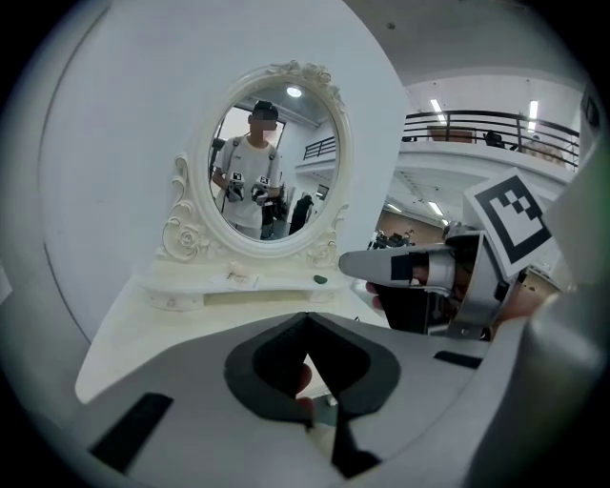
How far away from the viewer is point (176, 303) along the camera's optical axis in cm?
30.3

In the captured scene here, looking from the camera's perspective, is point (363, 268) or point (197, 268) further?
point (197, 268)

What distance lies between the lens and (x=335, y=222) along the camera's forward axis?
1.938 ft

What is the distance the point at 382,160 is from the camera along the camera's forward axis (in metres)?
0.638

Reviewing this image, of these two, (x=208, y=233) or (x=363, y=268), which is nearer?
(x=363, y=268)

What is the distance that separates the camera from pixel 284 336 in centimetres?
7.7

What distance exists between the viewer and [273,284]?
0.453 metres

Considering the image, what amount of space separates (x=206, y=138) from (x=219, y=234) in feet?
0.923

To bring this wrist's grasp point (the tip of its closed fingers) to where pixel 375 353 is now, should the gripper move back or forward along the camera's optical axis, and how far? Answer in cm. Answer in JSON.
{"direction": "back", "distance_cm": 5.6}

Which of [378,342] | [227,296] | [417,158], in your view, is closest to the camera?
[378,342]

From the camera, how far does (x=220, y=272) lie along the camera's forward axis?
1.363ft

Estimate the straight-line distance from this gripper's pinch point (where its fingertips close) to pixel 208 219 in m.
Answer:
0.407

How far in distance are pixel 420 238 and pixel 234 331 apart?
19.021 ft

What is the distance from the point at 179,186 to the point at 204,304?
14.00 inches

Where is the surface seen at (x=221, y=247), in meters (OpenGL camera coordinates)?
(-0.269, -0.012, -0.430)

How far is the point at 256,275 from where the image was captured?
1.519ft

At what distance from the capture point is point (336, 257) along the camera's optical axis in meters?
0.691

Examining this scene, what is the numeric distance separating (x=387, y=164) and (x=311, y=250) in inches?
24.99

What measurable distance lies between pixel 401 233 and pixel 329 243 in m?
4.984

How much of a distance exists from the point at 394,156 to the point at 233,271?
97.9cm

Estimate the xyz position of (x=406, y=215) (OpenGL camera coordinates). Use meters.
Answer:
(3.542, 0.969, -4.369)

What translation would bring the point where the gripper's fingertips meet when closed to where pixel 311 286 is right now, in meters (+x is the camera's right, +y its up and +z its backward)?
(0.016, -0.102, -0.401)

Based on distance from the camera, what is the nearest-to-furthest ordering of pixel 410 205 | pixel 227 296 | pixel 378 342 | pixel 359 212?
pixel 378 342
pixel 227 296
pixel 359 212
pixel 410 205

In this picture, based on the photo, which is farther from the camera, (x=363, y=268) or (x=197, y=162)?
(x=197, y=162)

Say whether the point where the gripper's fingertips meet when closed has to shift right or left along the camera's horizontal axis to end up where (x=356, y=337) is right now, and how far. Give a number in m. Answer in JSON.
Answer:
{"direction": "right", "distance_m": 0.021}

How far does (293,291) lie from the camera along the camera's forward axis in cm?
59.7

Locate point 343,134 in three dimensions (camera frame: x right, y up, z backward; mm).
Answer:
(145, 407, -454)
